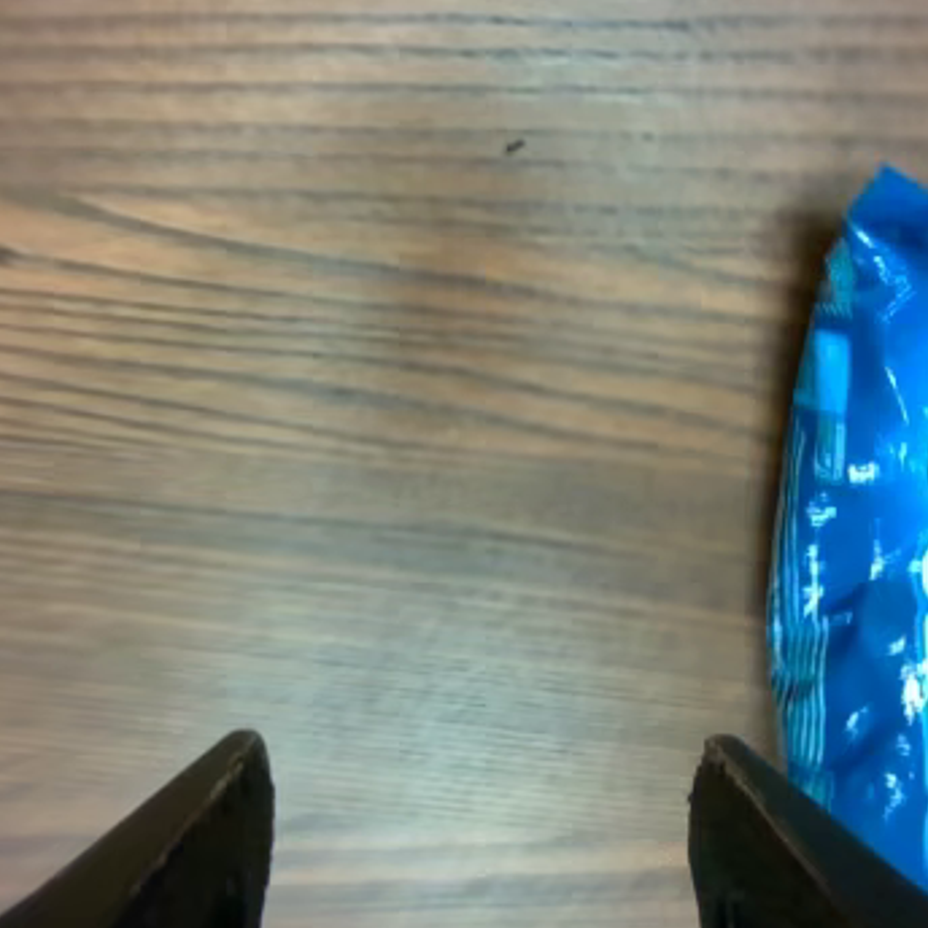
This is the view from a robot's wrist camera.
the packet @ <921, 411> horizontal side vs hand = right
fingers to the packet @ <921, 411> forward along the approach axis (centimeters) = 9.7
